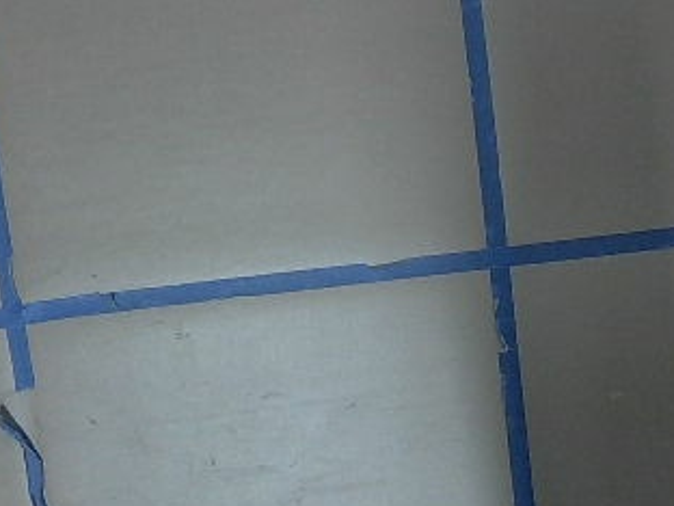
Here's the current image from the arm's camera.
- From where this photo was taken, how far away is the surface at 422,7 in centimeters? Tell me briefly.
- I'd say 47 cm.
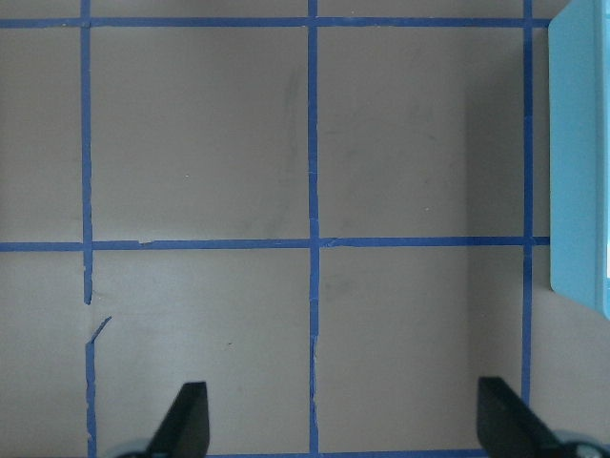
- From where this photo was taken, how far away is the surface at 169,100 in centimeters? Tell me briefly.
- I'd say 48 cm.
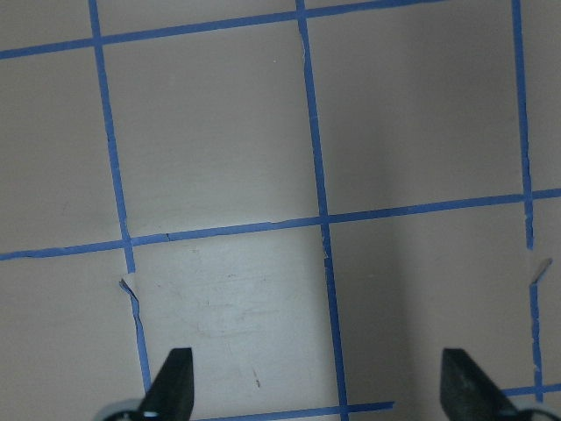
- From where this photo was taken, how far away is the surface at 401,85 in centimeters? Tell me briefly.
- I'd say 47 cm.
